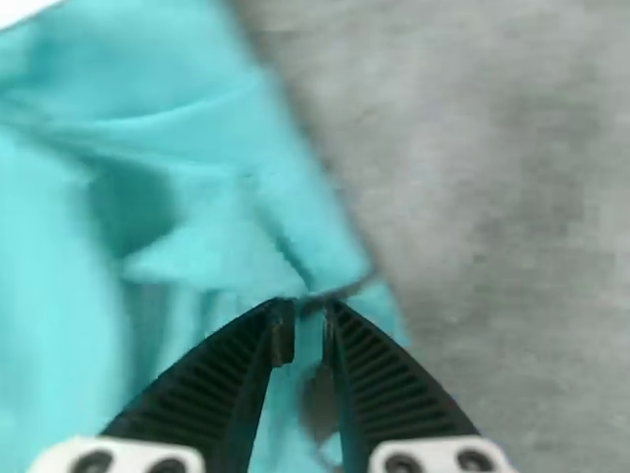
Operator: Tell me the distance from the viewpoint to the surface at x=227, y=37. (Unit: centimeters)
Robot: ~11.4 centimetres
Operator: What is the depth value of the surface at x=598, y=274 (centimeters)?
Robot: ~14.2 centimetres
Operator: I want to know how far the surface at x=120, y=447 is from the camera. (Unit: centimeters)
Robot: ~7.2 centimetres
Operator: What depth does the camera see the surface at x=338, y=314 at (centimeters)?
Robot: ~12.0 centimetres
Operator: How much farther than the surface at x=389, y=449 is the surface at x=391, y=250 from the camera (centimeters)?
Robot: ~5.9 centimetres
Operator: How much distance lies between the surface at x=227, y=37 and the surface at x=598, y=274, point to point (centimeters)?
Robot: ~13.3 centimetres
